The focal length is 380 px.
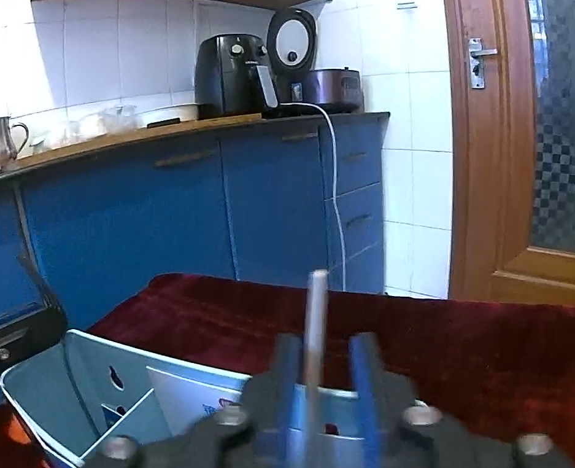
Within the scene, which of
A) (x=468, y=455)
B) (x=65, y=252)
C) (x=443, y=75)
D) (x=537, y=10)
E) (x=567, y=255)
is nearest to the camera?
(x=468, y=455)

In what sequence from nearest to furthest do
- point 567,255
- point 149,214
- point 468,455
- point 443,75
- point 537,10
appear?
point 468,455
point 149,214
point 537,10
point 567,255
point 443,75

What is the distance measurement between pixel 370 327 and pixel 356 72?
1.177 metres

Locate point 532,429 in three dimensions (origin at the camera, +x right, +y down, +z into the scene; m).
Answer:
(0.163, 0.132, 0.190)

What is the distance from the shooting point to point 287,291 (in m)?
0.440

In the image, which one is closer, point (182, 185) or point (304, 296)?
point (304, 296)

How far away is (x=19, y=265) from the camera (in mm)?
552

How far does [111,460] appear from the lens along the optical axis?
6.3cm

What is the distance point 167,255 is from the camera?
2.605 ft

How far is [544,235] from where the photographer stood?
1.078 meters

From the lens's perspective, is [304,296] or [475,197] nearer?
[304,296]

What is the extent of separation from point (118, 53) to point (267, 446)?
132.9 cm

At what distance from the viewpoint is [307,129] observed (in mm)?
1072

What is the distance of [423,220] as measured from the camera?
1.407 m

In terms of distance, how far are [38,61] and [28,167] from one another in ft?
2.103

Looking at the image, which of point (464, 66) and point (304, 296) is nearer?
point (304, 296)

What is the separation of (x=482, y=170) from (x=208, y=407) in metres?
1.269

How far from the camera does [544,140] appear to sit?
99.3 cm

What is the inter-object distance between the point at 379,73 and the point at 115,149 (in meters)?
1.064

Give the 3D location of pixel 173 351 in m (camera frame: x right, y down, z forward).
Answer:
(-0.112, 0.112, 0.342)

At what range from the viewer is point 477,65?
1057mm

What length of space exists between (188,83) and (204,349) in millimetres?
1208

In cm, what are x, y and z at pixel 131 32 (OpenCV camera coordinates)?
(-55.4, -69.2, 108.9)
